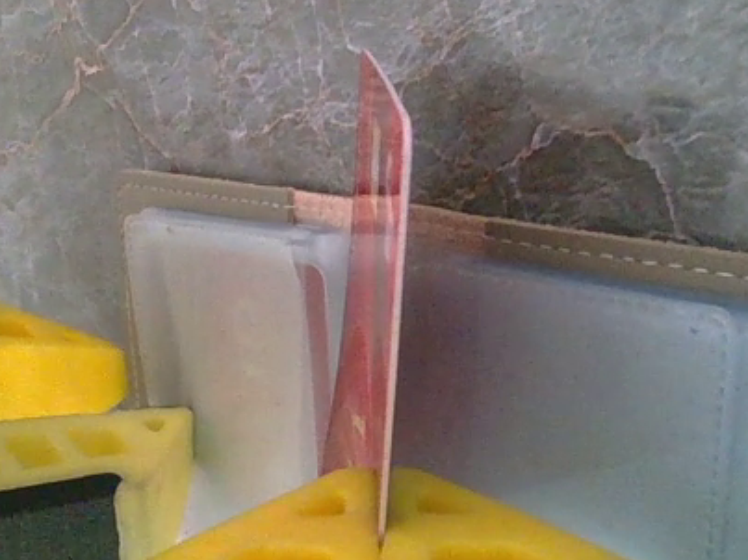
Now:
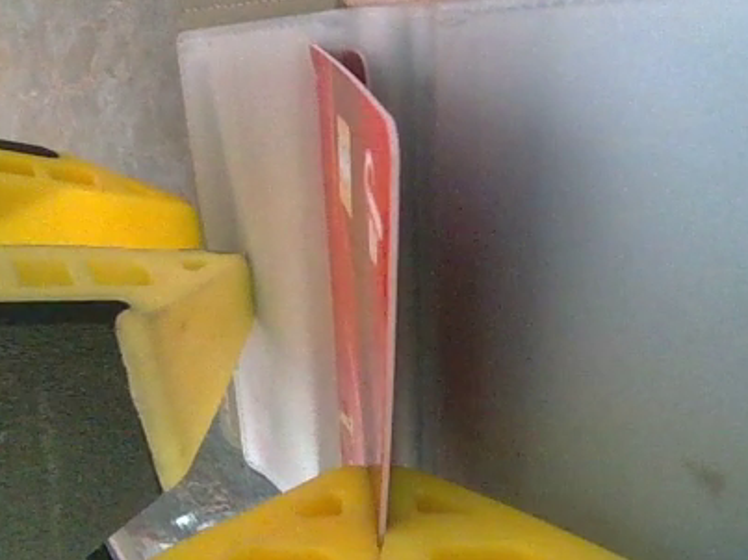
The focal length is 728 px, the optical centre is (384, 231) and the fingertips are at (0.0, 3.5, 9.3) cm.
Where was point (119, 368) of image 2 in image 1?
[113, 534]
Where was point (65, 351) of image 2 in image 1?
[70, 526]
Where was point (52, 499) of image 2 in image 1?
out of view
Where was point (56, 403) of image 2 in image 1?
out of view
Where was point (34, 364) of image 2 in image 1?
[43, 542]
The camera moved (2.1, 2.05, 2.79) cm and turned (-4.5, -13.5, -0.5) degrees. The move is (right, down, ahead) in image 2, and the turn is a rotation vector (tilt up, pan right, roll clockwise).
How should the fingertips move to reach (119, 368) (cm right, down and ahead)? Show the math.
Match in image 1: (113, 534)
Lens distortion: small
Without the rotation = (113, 534) rotated by (4.5, 13.5, 0.5) degrees = (298, 453)
Shift in x = 298 − 119 = 179 px
Pixels from centre = 298 − 384 = -86 px
Depth = (focal length × move right − pixels from centre × move ahead) / shift = (728 × 2.1 − (-86) × 2.79) / 179 = (1528.8 − (-239.94)) / 179 = 1768.74 / 179 = 9.9 cm
Right of the camera = (x − centre x) × depth / focal length = (119 − 384) × 9.9 / 728 = -3.6 cm
Down from the camera = (y − centre y) × depth / focal length = (368 − 231) × 9.9 / 728 = 1.9 cm
Offset = (right, down, depth) − fingertips = (-3.6, 1.9, 9.9) − (0.0, 3.5, 9.3) = (-3.6, -1.6, 0.6) cm
If I closed now, would that point be between the fingertips? maybe
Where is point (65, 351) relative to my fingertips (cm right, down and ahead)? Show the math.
Match in image 1: (70, 526)
Lens distortion: small
Without the rotation = (70, 526) rotated by (4.5, 13.5, 0.5) degrees = (261, 442)
Shift in x = 261 − 65 = 196 px
Pixels from centre = 261 − 384 = -123 px
Depth = (focal length × move right − pixels from centre × move ahead) / shift = (728 × 2.1 − (-123) × 2.79) / 196 = (1528.8 − (-343.17)) / 196 = 1871.97 / 196 = 9.6 cm
Right of the camera = (x − centre x) × depth / focal length = (65 − 384) × 9.6 / 728 = -4.2 cm
Down from the camera = (y − centre y) × depth / focal length = (351 − 231) × 9.6 / 728 = 1.6 cm
Offset = (right, down, depth) − fingertips = (-4.2, 1.6, 9.6) − (0.0, 3.5, 9.3) = (-4.2, -1.9, 0.3) cm
If I closed now, would that point be between the fingertips? maybe
